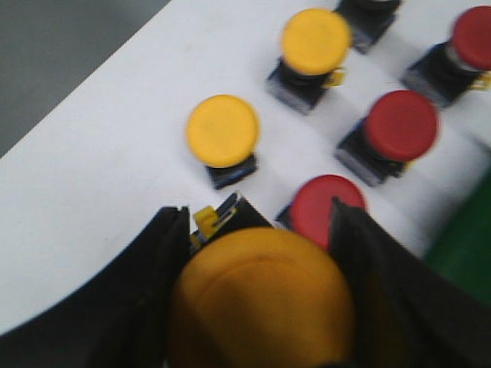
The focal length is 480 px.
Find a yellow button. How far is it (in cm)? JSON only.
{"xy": [223, 124], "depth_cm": 24.3}
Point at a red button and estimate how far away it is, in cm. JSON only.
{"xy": [485, 33], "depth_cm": 26.1}
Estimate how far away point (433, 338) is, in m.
0.069
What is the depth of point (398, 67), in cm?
33.6
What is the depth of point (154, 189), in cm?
30.9
